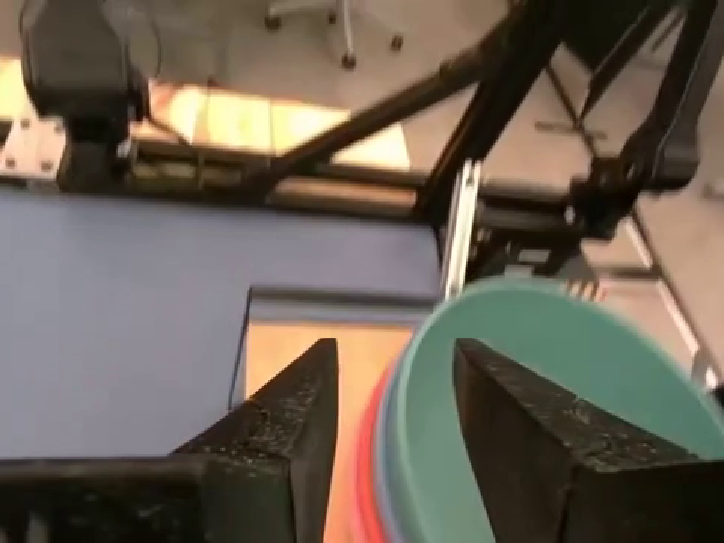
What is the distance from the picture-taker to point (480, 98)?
0.461 metres

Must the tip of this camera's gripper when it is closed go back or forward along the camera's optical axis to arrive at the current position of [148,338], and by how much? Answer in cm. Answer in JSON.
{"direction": "forward", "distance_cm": 32.6}

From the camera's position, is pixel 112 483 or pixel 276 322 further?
pixel 276 322

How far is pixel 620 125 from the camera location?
2.779 m

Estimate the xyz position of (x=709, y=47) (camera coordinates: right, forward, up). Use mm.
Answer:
(397, 562, 256)

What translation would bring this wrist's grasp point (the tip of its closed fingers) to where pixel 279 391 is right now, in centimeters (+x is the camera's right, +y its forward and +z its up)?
(-2.1, -3.3, 0.1)

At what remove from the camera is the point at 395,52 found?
2.368 metres

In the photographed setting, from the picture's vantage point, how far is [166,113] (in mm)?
561

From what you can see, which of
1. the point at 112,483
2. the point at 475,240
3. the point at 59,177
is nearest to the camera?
the point at 112,483

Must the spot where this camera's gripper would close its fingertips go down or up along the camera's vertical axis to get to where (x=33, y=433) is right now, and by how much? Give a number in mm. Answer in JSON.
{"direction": "down", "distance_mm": 104}

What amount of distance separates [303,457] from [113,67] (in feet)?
1.377

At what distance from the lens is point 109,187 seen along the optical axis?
486 mm

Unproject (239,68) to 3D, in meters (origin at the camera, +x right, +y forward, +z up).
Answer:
(-0.481, 1.903, 0.793)

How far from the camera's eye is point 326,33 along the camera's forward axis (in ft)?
7.383

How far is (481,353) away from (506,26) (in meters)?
0.397

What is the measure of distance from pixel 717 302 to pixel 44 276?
2685 millimetres

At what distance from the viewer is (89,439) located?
1.227 ft

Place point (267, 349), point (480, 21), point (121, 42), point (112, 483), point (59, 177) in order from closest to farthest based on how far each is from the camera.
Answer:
point (112, 483), point (267, 349), point (121, 42), point (59, 177), point (480, 21)

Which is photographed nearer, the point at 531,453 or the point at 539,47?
the point at 531,453

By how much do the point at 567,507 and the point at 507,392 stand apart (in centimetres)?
1.9

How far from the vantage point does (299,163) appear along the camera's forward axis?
1.680 feet

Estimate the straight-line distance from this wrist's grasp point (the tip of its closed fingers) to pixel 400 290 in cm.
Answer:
44.5

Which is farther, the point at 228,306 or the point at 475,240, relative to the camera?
the point at 475,240

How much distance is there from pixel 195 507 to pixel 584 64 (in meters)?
3.254

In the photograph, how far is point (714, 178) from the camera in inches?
109.62

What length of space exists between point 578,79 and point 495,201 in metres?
2.722

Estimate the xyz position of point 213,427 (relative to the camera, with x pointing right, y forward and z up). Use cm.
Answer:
(-2.0, 6.6, -2.1)
